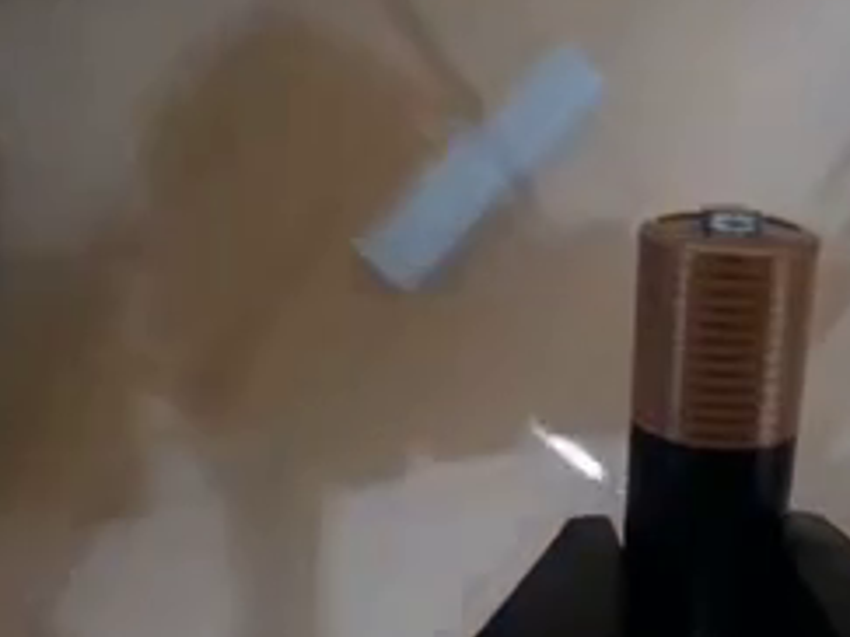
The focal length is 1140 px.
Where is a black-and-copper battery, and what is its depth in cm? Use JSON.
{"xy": [725, 260], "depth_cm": 8.5}
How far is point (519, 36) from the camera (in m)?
0.151
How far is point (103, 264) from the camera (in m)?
0.144
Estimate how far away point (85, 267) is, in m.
0.143
